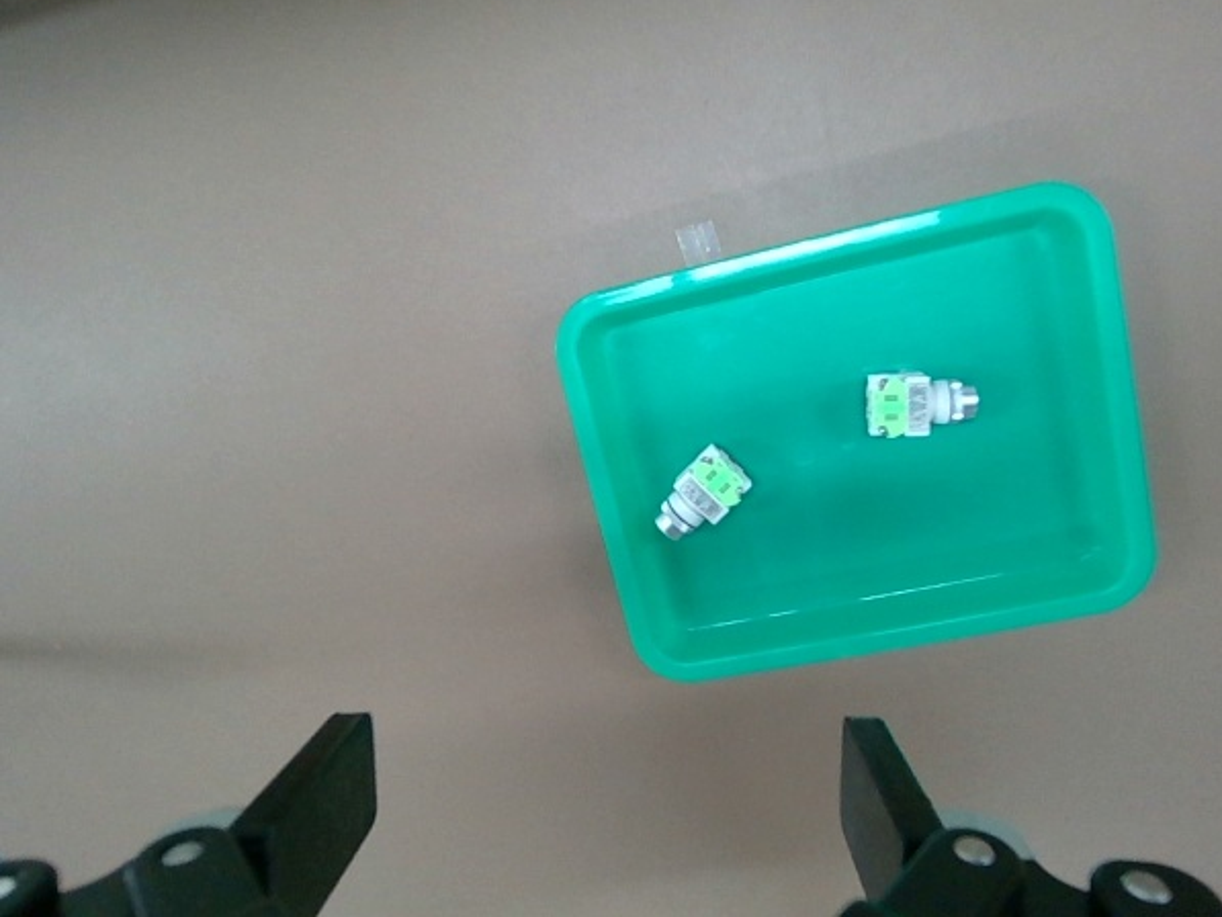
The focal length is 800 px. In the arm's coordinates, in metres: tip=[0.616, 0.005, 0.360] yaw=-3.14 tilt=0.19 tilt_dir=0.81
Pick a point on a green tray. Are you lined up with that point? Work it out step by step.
Green tray: at (997, 522)
Spot straight below the gripper: (718, 404)
Error right in the image ≈ 0.183 m
Error up in the image ≈ -0.077 m
Image right, in the arm's axes = (cos(yaw), sin(yaw)) = (cos(-3.14), sin(-3.14)) = (-1.000, -0.002)
Image up, in the arm's axes = (-sin(yaw), cos(yaw)) = (0.002, -1.000)
Move = error right · image right + error up · image up = 0.183 · (-1.000, -0.002) + (-0.077) · (0.002, -1.000) = (-0.183, 0.077) m
New position = tip + move = (0.616, 0.005) + (-0.183, 0.077) = (0.433, 0.082) m
Length of the move = √((-0.183)² + 0.077²) = 0.199 m
Lined up (within 0.02 m)? 0.199 ≥ 0.02, so no
